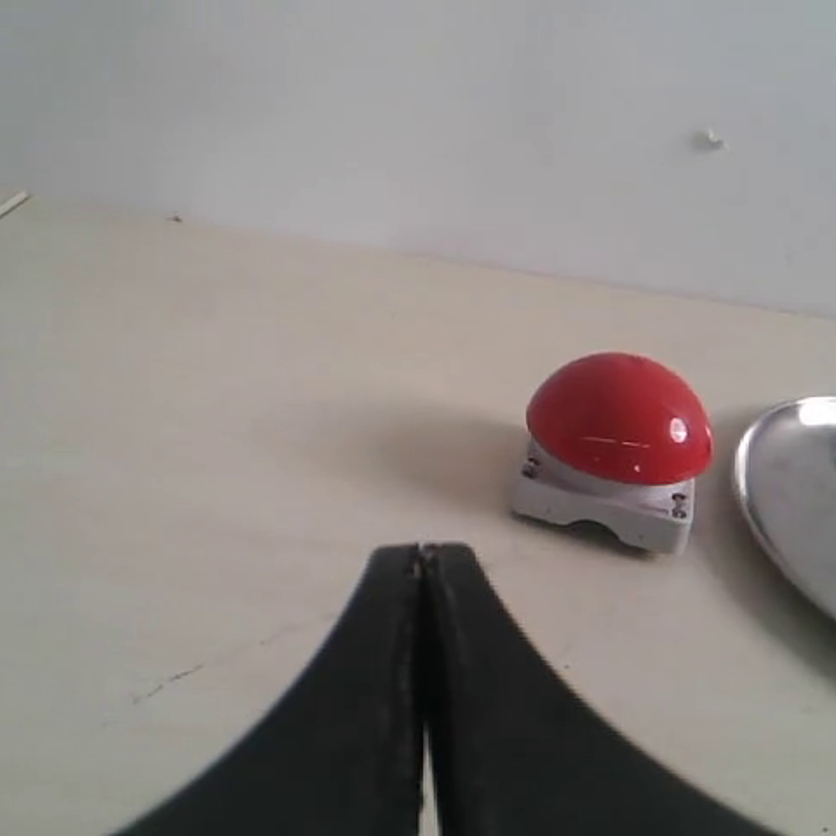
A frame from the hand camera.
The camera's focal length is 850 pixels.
**Jaw opening for the red button seen at 619,420?
A: 2 inches B: 3 inches**
B

**Between the plate seen at 831,523 and the red button seen at 619,420, which is nearer the lens?
A: the red button B: the plate**
A

